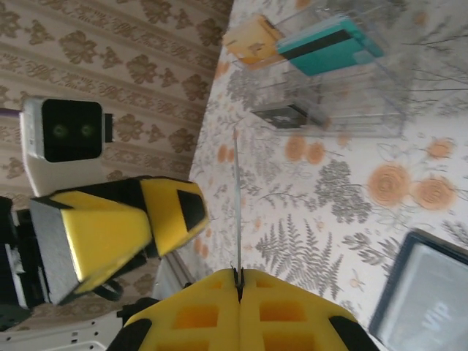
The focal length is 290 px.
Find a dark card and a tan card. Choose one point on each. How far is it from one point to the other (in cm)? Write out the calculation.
Dark card: at (281, 115), depth ≈ 37.1 cm
Tan card: at (252, 40), depth ≈ 33.8 cm
Offset across the image ≈ 9.2 cm
Depth offset = 37.1 - 33.8 = 3.3 cm
Distance = sqrt(offset across the image^2 + depth offset^2) = sqrt(9.2^2 + 3.3^2) = 9.8 cm
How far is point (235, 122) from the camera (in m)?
0.560
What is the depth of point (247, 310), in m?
0.065
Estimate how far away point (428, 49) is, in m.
0.263
